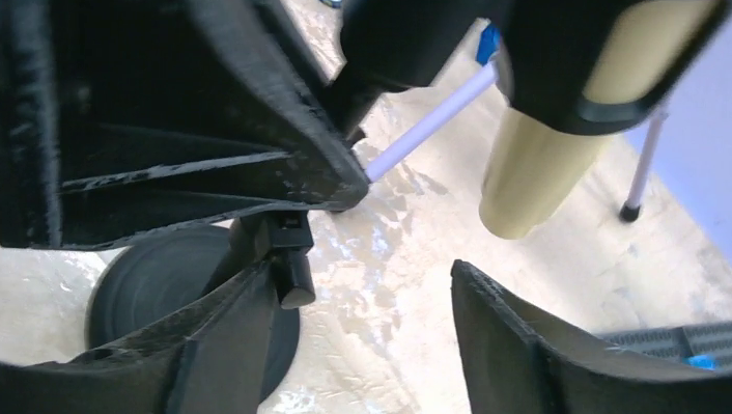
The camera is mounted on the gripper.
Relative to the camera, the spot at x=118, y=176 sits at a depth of 3.3 inches.
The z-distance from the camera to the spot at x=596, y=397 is 2.5 inches.
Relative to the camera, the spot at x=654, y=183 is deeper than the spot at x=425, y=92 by 6.3 inches.
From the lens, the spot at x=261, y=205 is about 4.7 inches away.
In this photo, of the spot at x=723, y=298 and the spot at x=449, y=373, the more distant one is the spot at x=723, y=298.
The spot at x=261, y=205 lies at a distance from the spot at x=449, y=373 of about 9.9 inches.
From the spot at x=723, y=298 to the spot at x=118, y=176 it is 27.8 inches.
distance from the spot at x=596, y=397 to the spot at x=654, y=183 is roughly 26.3 inches
